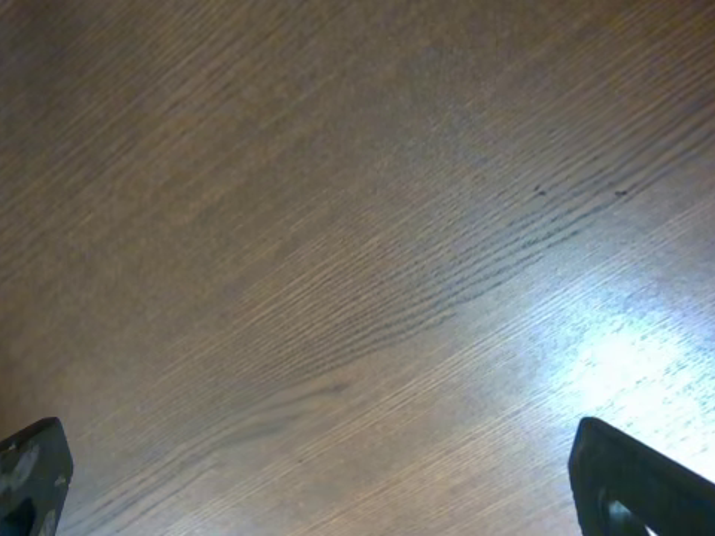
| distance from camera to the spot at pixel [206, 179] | 261mm. |
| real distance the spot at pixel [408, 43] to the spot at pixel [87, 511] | 352mm. |
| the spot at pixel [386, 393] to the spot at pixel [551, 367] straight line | 100mm. |
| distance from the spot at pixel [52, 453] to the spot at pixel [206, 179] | 196mm. |
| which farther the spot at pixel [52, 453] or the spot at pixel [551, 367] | The spot at pixel [551, 367]. |
